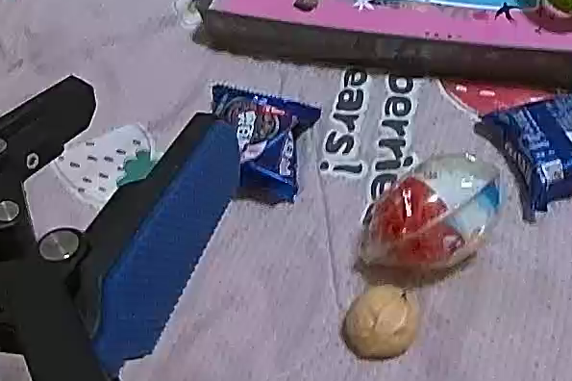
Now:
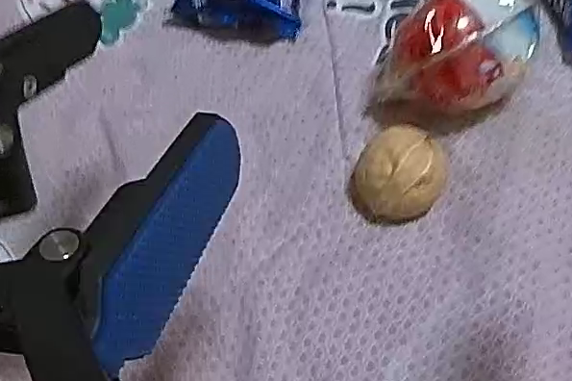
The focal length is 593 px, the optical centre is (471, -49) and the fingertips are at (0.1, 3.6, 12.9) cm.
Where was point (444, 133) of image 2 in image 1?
[419, 286]
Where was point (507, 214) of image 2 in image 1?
[470, 352]
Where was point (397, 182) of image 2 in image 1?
[378, 332]
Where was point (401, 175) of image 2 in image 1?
[381, 327]
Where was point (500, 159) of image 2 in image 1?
[465, 307]
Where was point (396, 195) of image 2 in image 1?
[378, 342]
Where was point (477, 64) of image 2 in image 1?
[441, 239]
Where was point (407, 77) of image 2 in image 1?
[384, 248]
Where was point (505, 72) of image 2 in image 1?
[466, 242]
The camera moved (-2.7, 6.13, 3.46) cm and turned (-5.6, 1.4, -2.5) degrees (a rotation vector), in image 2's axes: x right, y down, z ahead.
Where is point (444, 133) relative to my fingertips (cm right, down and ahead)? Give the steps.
Match in image 1: (419, 286)
Lens distortion: too large to triangulate
Depth by eye ≈ 23.5 cm
Right of the camera ≈ -1.1 cm
Down from the camera ≈ 7.5 cm
Offset = (right, down, depth) - fingertips = (-1.1, 7.5, 23.5) - (0.1, 3.6, 12.9) = (-1.2, 3.9, 10.6) cm
Would the fingertips close on that exact spot? no
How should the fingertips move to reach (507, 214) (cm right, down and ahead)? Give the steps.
Match in image 1: (470, 352)
Lens distortion: too large to triangulate
Depth by eye ≈ 20.9 cm
Right of the camera ≈ 1.3 cm
Down from the camera ≈ 10.0 cm
Offset = (right, down, depth) - fingertips = (1.3, 10.0, 20.9) - (0.1, 3.6, 12.9) = (1.2, 6.4, 8.0) cm
Would the fingertips close on that exact spot? no
